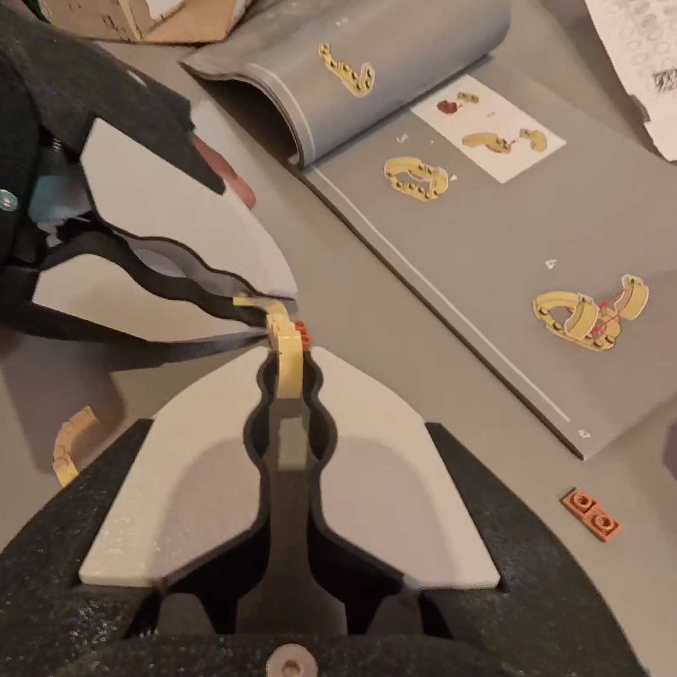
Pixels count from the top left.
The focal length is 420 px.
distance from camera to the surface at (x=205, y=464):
78 mm.
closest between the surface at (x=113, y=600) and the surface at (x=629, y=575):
The surface at (x=113, y=600).
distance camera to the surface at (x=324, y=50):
213 mm.
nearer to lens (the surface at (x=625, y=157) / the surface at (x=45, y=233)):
The surface at (x=45, y=233).
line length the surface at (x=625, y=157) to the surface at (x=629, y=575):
180 mm.
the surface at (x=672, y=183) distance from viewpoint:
211 mm.
